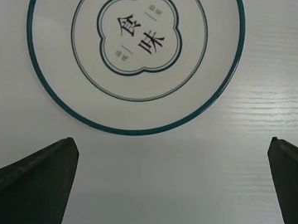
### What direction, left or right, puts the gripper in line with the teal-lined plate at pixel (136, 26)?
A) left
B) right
A) left

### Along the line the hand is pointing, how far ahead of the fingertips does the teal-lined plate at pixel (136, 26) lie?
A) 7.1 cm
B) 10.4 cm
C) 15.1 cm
C) 15.1 cm

